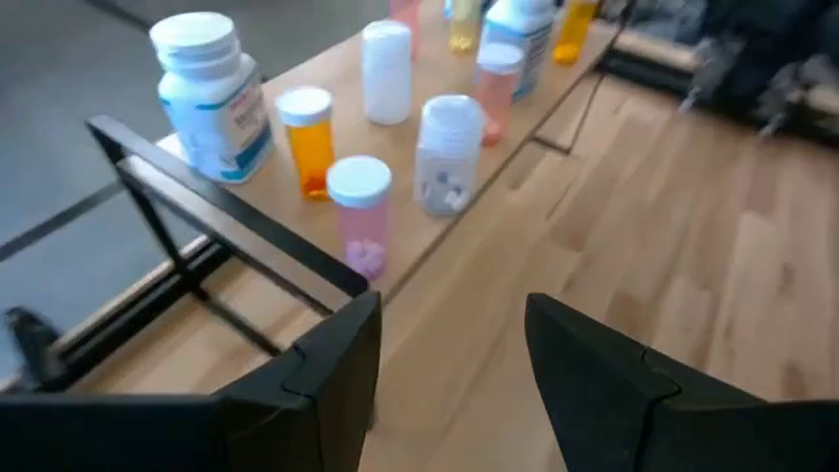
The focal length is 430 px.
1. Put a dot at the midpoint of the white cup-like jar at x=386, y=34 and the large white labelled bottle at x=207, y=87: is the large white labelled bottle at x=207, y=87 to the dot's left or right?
left
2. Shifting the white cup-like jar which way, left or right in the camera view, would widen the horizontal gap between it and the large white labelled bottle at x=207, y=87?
right
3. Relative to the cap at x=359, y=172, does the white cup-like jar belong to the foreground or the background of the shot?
the background
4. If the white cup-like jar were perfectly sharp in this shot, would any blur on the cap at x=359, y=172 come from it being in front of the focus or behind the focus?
in front of the focus
